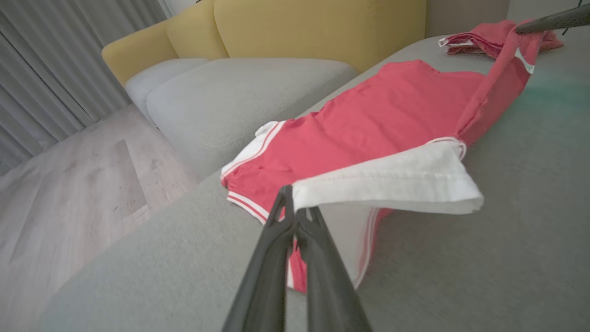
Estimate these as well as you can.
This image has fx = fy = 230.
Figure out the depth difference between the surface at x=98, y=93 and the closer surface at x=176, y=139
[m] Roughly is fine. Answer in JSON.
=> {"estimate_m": 1.87}
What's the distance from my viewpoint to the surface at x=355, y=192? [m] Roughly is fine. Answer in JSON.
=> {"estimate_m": 0.11}
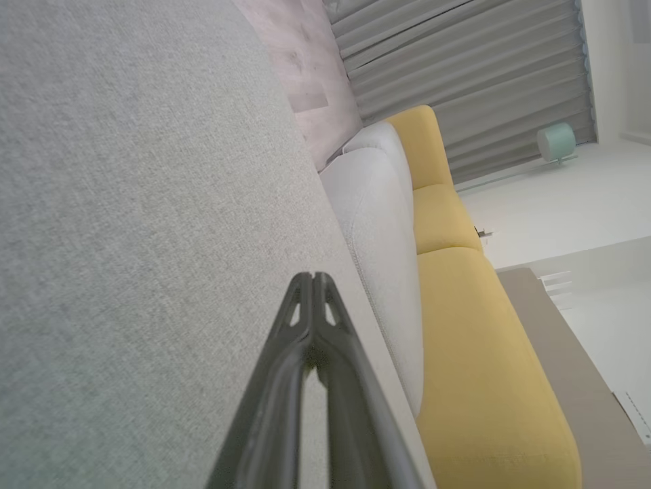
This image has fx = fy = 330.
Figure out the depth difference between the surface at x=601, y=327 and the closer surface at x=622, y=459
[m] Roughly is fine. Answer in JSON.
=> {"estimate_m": 0.74}
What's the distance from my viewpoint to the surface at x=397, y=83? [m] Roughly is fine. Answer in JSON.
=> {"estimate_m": 3.37}
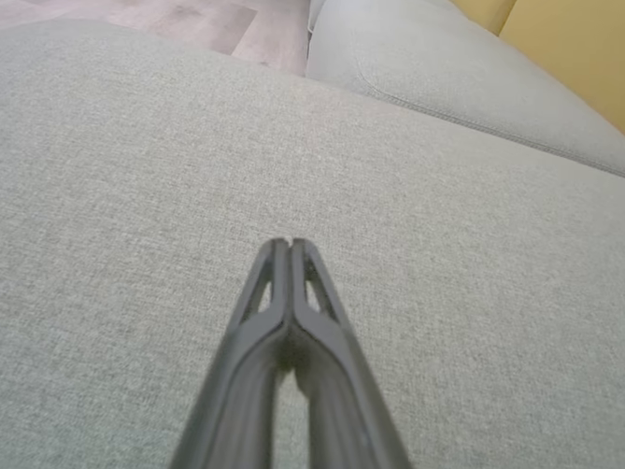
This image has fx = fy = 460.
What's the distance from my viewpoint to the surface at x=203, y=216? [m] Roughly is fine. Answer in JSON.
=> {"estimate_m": 0.22}
